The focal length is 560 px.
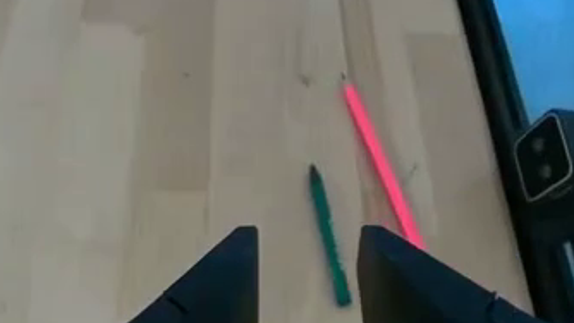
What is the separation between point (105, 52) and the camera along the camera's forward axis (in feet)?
1.239

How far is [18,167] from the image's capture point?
0.328 metres

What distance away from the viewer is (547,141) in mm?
336

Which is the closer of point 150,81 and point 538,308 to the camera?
point 538,308

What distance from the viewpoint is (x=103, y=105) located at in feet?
1.172

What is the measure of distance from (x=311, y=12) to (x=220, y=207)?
0.175 m

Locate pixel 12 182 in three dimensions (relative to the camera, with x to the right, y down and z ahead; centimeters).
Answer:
(-16.4, 1.3, 32.3)

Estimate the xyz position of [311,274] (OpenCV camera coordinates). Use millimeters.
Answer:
(14, 65, 321)

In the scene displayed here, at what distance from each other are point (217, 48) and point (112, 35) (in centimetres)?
7.4

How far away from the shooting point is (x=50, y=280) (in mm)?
298

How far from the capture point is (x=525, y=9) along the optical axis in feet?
5.482

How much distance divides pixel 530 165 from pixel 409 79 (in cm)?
10.2

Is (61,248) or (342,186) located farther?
(342,186)

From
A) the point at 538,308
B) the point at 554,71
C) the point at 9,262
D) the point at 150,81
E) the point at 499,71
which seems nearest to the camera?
the point at 9,262

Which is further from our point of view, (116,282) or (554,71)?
(554,71)

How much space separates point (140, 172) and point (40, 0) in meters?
0.162

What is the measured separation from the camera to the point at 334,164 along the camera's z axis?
35.9 centimetres

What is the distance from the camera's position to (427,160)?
0.371 meters

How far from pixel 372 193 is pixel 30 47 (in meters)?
0.250

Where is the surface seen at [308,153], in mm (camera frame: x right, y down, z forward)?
(13, -5, 361)

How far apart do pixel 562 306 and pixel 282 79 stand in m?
0.223

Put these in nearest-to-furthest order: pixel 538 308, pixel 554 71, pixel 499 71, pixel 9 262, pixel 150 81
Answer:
pixel 9 262
pixel 538 308
pixel 150 81
pixel 499 71
pixel 554 71

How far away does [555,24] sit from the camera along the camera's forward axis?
1.661 meters
